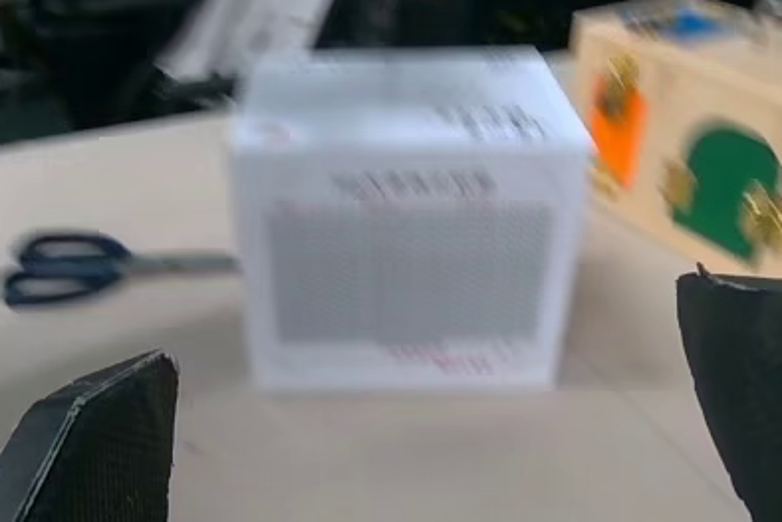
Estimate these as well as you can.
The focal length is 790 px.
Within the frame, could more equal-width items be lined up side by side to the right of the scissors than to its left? yes
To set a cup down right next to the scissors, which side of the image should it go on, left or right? left
